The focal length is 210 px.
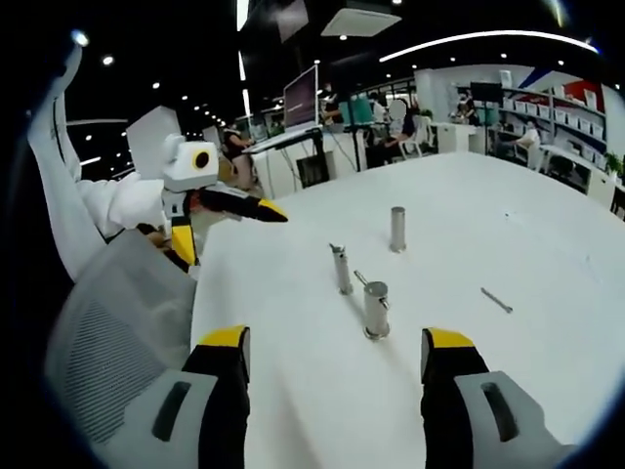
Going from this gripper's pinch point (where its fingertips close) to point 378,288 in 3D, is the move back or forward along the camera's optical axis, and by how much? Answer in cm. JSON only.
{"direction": "forward", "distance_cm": 3.2}

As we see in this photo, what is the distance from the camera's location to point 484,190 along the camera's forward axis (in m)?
0.411

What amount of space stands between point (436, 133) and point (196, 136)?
5455mm

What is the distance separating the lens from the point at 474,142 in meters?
2.673

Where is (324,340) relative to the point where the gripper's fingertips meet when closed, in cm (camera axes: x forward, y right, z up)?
(6.8, -0.5, -4.2)

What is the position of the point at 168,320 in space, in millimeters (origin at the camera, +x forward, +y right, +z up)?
(222, -232, -122)

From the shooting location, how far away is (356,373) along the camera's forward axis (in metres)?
0.156

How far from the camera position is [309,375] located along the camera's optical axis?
0.531ft

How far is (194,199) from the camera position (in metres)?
0.262

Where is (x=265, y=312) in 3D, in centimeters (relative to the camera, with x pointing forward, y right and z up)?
(24.0, -7.6, -9.2)

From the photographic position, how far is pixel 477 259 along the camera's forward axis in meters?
0.235

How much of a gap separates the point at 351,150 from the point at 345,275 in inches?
81.98

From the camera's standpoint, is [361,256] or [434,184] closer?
[361,256]

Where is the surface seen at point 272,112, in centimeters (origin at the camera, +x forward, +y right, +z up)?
(445.3, -134.2, 320.7)

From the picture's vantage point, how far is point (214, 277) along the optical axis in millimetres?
322

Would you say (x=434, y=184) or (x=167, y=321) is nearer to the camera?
(x=167, y=321)

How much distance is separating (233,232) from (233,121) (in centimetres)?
537.7

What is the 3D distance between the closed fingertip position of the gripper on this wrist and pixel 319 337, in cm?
8.5

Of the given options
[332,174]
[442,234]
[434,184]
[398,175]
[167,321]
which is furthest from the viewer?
[332,174]

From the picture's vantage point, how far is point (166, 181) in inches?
8.23

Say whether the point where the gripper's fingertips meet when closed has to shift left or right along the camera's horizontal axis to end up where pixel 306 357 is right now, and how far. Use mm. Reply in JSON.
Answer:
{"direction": "left", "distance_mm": 23}

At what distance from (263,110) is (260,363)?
5.628m

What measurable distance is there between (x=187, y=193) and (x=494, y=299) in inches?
16.23

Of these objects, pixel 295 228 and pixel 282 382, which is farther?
pixel 295 228

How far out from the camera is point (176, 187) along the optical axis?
0.676ft

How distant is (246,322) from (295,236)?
0.197m

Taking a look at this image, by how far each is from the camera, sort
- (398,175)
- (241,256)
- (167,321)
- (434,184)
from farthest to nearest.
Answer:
(398,175), (434,184), (241,256), (167,321)
